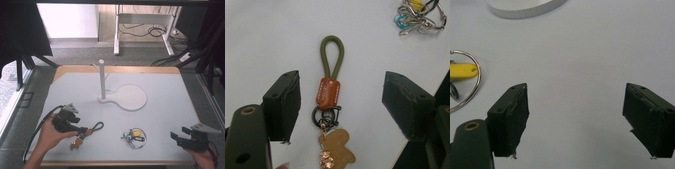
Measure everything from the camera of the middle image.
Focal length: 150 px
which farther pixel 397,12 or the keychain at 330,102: pixel 397,12
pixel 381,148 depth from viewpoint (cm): 19.3
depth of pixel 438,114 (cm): 7.0
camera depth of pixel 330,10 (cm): 22.9
